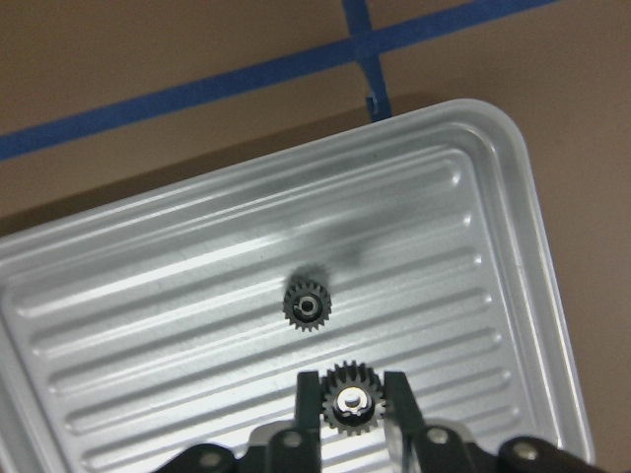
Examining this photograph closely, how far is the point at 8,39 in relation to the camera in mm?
191

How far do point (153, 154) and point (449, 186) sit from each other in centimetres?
13.0

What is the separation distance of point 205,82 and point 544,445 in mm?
177

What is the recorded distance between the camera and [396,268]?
0.207 meters

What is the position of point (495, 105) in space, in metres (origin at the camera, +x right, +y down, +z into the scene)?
(0.079, -0.058, 0.201)

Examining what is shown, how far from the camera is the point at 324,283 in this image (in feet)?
0.676

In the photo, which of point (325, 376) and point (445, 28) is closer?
point (325, 376)

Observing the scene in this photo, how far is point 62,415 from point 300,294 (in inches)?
4.85

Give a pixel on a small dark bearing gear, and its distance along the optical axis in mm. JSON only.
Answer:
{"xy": [349, 404], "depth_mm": 158}

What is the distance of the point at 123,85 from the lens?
0.638 feet

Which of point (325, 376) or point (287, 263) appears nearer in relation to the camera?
point (325, 376)

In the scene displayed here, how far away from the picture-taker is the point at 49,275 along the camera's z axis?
0.652ft

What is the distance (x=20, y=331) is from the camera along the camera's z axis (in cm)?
20.2

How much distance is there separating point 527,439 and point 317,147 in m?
0.132

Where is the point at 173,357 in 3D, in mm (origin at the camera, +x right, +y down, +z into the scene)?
(-65, 54, 207)

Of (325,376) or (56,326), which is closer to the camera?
(325,376)

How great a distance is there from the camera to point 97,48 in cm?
19.2

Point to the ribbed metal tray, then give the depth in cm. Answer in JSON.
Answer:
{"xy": [473, 196], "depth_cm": 20.4}

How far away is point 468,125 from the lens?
0.197 m
